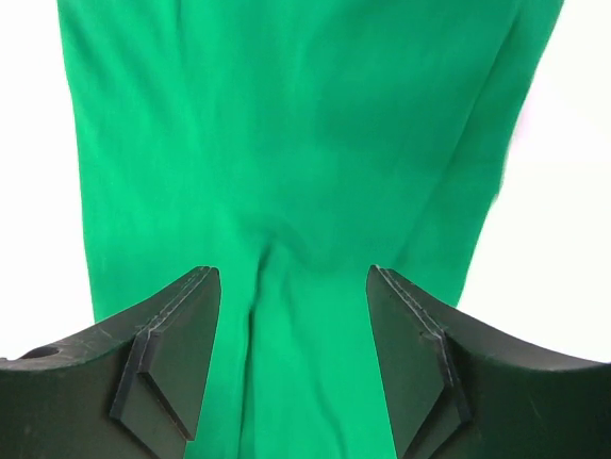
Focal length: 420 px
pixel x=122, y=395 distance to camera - 6.8 centimeters
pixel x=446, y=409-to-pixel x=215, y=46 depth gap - 12.8 centimeters
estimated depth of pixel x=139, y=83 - 21.9 centimeters
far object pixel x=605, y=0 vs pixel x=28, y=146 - Pixel x=28, y=146
